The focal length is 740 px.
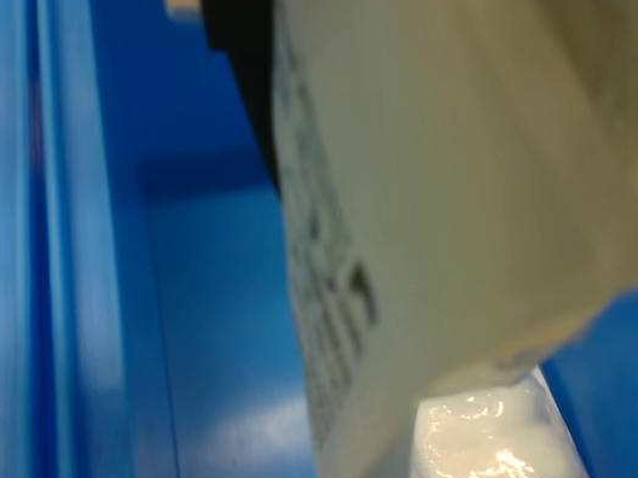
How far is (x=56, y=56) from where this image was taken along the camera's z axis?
6.74 inches

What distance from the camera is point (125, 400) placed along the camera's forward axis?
0.130m

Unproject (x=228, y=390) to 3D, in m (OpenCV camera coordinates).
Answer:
(-0.030, 0.051, 0.252)

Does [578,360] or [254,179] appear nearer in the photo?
[578,360]

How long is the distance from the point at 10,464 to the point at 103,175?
0.060m

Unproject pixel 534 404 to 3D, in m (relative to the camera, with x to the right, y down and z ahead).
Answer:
(0.065, 0.050, 0.226)

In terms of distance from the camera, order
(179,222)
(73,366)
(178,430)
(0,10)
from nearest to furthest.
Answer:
(73,366), (0,10), (178,430), (179,222)

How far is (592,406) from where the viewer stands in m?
0.232

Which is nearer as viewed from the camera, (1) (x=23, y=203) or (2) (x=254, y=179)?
(1) (x=23, y=203)

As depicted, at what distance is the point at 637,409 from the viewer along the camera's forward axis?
0.209 meters

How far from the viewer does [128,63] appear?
0.242 meters

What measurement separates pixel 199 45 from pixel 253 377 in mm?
112

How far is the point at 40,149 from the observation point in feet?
0.520

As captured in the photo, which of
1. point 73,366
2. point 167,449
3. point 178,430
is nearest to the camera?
point 73,366

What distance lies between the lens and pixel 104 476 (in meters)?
0.123

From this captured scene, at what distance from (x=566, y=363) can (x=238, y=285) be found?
0.382ft

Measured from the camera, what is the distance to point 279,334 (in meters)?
0.264

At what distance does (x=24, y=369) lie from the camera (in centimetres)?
13.0

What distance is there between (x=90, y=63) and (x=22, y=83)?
1.5 cm

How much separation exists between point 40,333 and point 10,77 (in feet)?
0.207

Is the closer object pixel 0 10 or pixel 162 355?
pixel 0 10

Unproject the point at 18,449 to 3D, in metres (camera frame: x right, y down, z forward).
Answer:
(-0.048, 0.034, 0.123)
